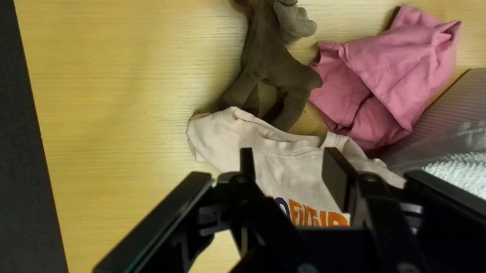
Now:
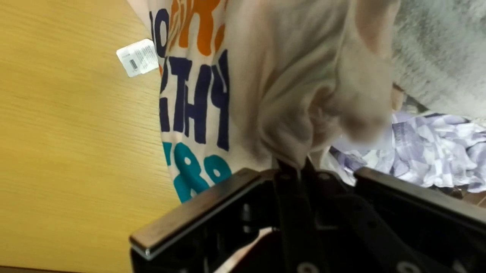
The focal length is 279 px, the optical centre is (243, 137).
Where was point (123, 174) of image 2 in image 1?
out of view
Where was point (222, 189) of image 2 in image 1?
on the gripper
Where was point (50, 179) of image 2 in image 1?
out of view
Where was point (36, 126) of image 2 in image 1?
out of view
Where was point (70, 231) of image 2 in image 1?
out of view
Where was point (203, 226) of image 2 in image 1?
on the gripper
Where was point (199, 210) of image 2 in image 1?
on the gripper
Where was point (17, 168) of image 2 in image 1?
out of view
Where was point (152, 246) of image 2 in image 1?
on the gripper
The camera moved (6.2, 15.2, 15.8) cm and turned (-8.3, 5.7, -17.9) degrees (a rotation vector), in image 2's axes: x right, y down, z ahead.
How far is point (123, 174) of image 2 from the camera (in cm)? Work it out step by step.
Match in image 1: out of view, so can't triangulate
Depth by eye ≈ 37.6 cm
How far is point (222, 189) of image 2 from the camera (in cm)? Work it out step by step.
Match in image 1: it moves with the camera, so can't triangulate
Depth by eye ≈ 11.5 cm
